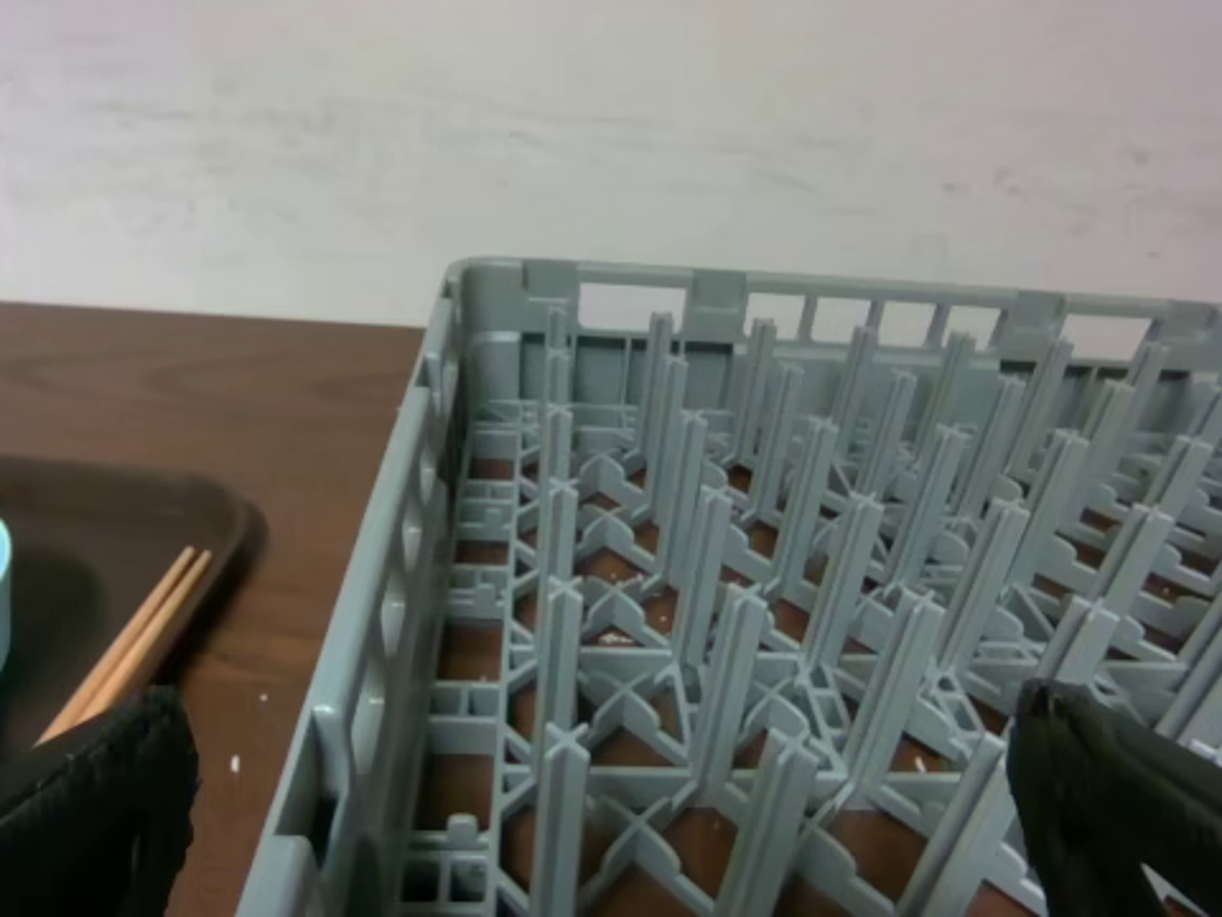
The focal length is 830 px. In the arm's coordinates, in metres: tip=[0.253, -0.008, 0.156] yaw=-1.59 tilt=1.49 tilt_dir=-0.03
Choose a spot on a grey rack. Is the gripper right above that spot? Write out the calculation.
Grey rack: pixel (854, 615)
Where the gripper would land: below the picture
Error right in the picture ~ 0.108 m
Error up in the picture ~ 0.177 m
Picture right, in the arm's axes = (cos(yaw), sin(yaw)) = (cos(-1.59), sin(-1.59)) = (-0.019, -1.000)
Picture up, in the arm's axes = (-sin(yaw), cos(yaw)) = (1.000, -0.019)
Move = error right * picture right + error up * picture up = 0.108 * (-0.019, -1.000) + 0.177 * (1.000, -0.019) = (0.175, -0.111) m
Target = tip + move = (0.253, -0.008) + (0.175, -0.111) = (0.428, -0.119) m
Length of the move = sqrt(0.175**2 + (-0.111)**2) = 0.207 m
Lined up (within 0.02 m)? 0.207 >= 0.02, so no
